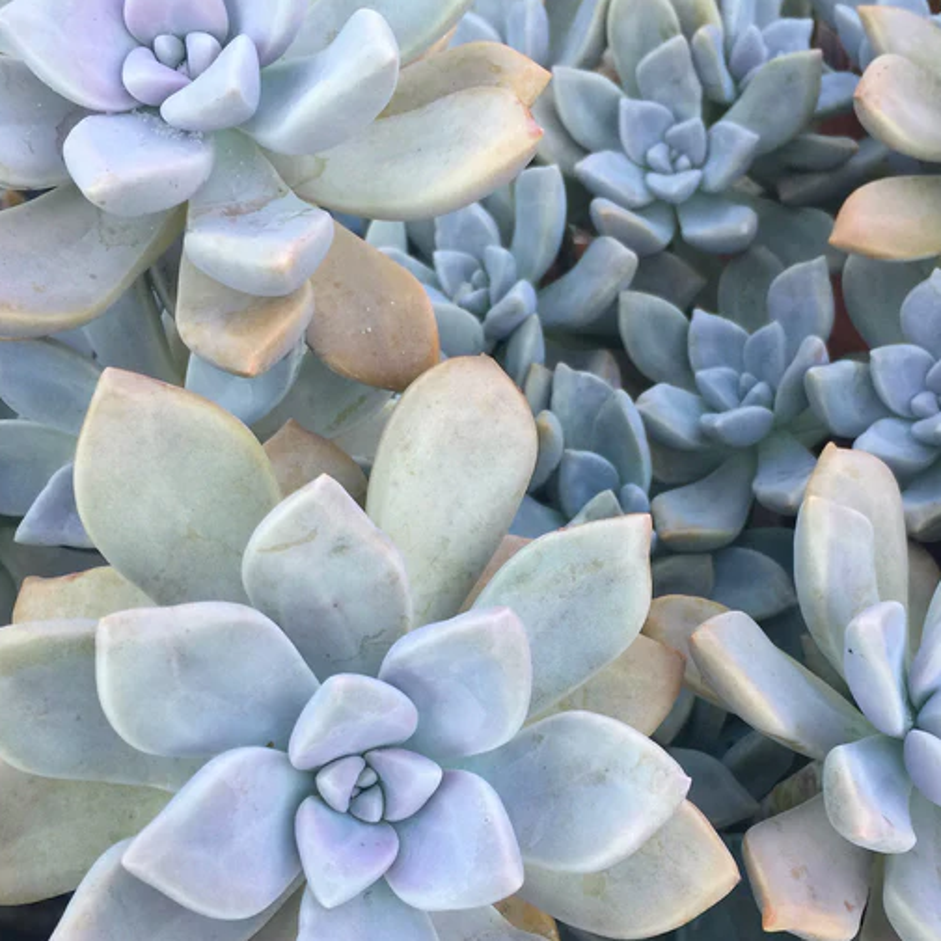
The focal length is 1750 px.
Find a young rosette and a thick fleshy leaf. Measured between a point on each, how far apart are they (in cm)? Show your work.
Young rosette: at (729, 399), depth: about 32.0 cm
Thick fleshy leaf: at (422, 157), depth: about 25.1 cm
Difference across the image: about 6.3 cm
Depth difference = 32.0 - 25.1 = 6.9 cm
Total distance = sqrt(difference across the image^2 + depth difference^2) = sqrt(6.3^2 + 6.9^2) = 9.3 cm
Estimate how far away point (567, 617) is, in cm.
24.2
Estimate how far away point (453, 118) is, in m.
0.252
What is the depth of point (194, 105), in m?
0.234
